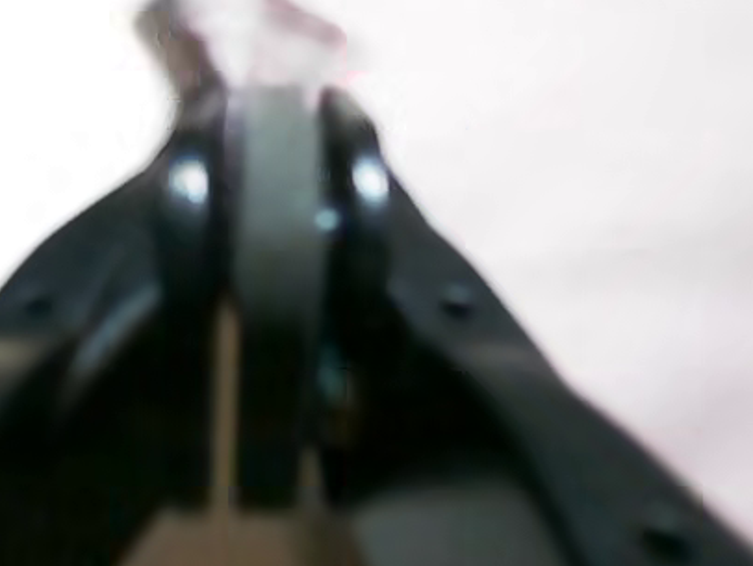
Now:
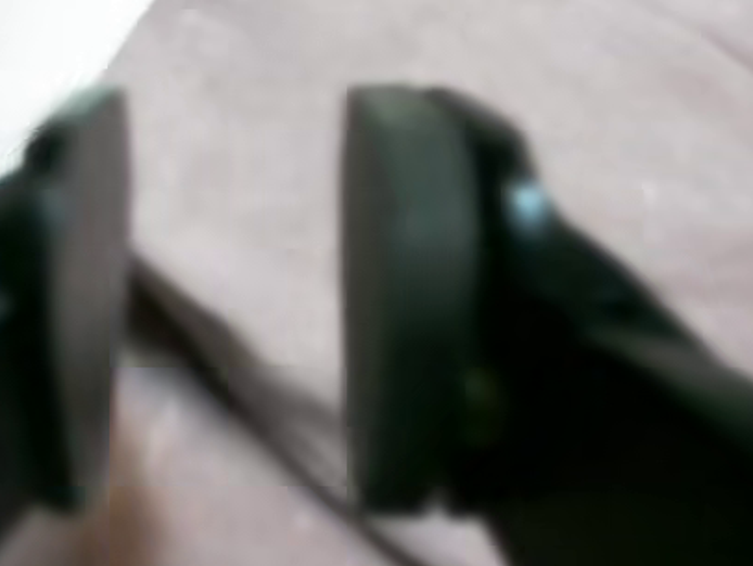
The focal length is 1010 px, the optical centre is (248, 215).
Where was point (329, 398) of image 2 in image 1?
hidden
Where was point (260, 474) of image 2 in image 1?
out of view
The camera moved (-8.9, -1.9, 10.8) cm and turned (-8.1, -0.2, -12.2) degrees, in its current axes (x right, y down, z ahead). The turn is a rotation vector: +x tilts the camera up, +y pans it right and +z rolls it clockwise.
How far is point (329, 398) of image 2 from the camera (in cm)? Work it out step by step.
Match in image 1: hidden, so can't triangulate
Estimated depth ≈ 20.1 cm
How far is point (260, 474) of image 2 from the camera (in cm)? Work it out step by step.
Match in image 1: out of view, so can't triangulate
Estimated depth ≈ 19.5 cm
